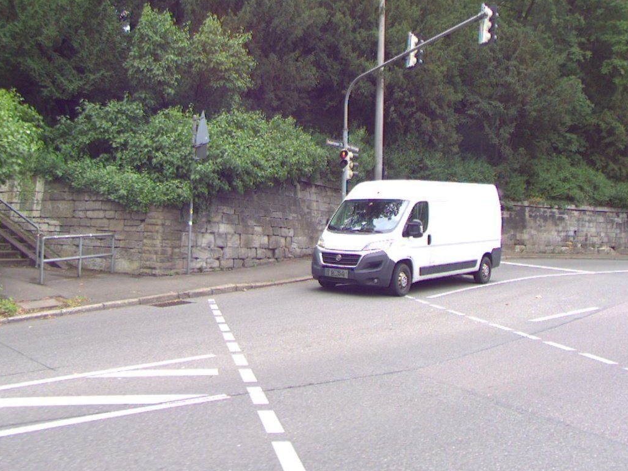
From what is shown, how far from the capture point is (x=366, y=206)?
15.3 m

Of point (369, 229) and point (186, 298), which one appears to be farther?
point (369, 229)

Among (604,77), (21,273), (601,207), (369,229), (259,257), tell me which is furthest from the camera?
(604,77)

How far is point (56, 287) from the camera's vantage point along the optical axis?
11019mm

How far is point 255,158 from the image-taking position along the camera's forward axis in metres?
15.7

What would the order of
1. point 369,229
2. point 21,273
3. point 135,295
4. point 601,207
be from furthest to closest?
point 601,207 → point 369,229 → point 21,273 → point 135,295

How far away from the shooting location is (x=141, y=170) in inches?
541

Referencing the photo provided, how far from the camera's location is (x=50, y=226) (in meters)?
14.3

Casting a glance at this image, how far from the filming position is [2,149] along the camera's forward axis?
10.2m

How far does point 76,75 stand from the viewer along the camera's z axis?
53.5ft

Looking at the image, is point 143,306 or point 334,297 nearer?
point 143,306

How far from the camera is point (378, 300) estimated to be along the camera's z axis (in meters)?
11.7

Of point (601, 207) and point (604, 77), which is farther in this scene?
point (604, 77)

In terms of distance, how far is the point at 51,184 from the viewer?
14.4 m

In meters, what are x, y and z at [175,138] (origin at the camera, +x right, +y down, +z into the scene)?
(-3.34, -2.22, 14.14)

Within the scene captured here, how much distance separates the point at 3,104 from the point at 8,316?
432 cm

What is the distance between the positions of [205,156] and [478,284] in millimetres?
7051

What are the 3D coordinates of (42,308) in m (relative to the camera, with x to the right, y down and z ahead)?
(-4.49, 1.17, 9.52)

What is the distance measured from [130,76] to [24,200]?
4.63 metres

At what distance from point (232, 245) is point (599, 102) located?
24.9 meters

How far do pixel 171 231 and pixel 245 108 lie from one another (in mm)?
6788

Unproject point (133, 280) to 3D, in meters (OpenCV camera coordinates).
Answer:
(-3.77, 0.91, 12.29)

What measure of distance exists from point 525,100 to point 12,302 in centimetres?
2352
